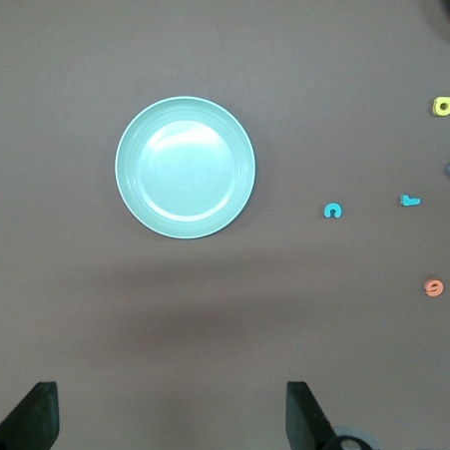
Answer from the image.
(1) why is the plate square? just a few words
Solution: it isn't, the plate is round.
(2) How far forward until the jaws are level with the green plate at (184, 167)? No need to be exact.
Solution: 16 in.
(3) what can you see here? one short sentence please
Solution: a round plate and a few small colorful pieces, some shaped like letters or numbers, on a grayish surface.
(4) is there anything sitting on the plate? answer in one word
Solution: no
